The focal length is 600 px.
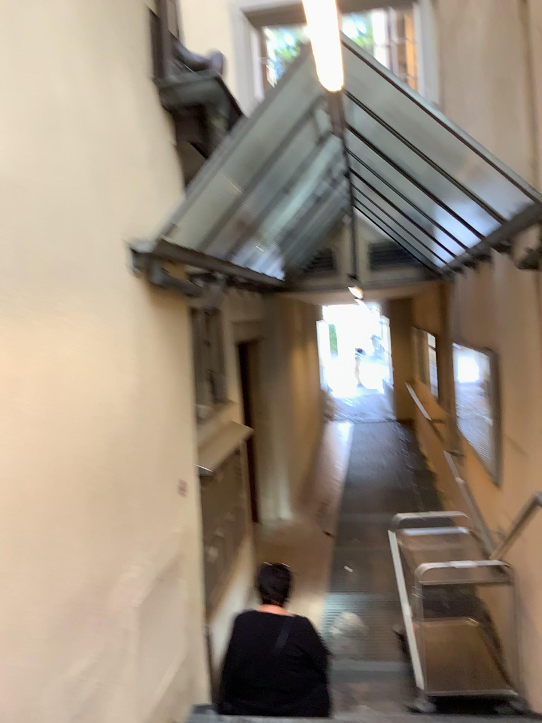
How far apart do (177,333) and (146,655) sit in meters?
1.54

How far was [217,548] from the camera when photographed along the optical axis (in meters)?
4.14

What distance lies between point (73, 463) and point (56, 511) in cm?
18

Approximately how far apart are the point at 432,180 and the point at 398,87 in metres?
0.78

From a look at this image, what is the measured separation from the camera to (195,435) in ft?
11.3

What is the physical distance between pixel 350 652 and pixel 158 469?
85.9 inches

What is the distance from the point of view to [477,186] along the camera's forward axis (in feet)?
8.79

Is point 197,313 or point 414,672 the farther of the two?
point 197,313

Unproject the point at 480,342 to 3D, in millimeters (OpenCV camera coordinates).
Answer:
(1550, -132, 4492)

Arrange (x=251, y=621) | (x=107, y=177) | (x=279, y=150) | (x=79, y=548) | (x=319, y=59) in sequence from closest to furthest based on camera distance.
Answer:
(x=79, y=548) < (x=107, y=177) < (x=319, y=59) < (x=251, y=621) < (x=279, y=150)

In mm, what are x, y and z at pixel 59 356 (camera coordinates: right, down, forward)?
(-713, -12, 2018)

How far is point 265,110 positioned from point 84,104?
0.79m

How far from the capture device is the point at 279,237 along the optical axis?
419cm

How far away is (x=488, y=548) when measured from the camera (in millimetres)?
3730

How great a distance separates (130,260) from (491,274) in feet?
8.35

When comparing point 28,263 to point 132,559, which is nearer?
point 28,263

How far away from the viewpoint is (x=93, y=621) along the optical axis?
2148 millimetres

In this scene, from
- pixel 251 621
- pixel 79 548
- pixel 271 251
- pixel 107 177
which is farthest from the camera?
pixel 271 251

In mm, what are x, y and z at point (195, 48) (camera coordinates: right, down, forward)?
(-455, -1833, 3547)

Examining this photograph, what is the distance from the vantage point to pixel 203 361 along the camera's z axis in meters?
4.61

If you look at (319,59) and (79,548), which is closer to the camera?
(79,548)

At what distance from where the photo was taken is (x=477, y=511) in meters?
4.50

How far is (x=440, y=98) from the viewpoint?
3889 mm
